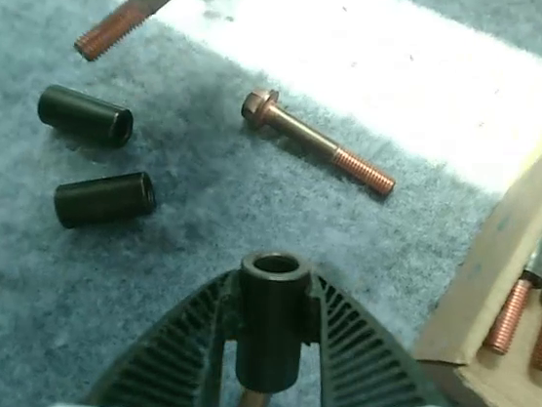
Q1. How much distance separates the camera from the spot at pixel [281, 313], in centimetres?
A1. 11.2 centimetres

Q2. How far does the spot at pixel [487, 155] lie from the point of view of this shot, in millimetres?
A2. 200 millimetres

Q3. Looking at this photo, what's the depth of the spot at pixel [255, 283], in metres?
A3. 0.111 metres

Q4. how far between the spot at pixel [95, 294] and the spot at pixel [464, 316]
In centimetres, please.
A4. 13.6 centimetres

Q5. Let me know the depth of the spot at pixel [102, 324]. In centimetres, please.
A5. 17.3 centimetres

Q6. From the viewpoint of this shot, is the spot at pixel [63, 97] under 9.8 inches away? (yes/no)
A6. yes

